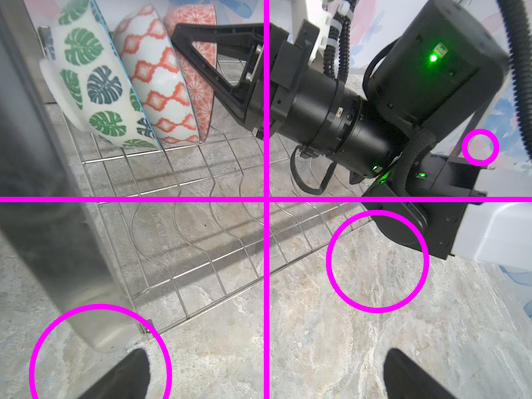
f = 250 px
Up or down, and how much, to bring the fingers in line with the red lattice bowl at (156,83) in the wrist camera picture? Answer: Nudge it 0.091 meters up.
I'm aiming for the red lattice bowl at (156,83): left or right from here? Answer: The answer is left.
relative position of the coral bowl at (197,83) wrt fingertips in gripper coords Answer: 0.059 meters to the left, 0.091 meters up and 0.179 meters forward to reach the coral bowl at (197,83).
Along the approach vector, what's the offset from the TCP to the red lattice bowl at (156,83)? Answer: Approx. 0.160 meters.
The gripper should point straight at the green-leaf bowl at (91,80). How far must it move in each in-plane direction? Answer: Roughly 0.124 meters to the left and 0.093 meters up.
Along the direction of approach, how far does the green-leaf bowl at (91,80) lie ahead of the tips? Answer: Approx. 0.136 meters.
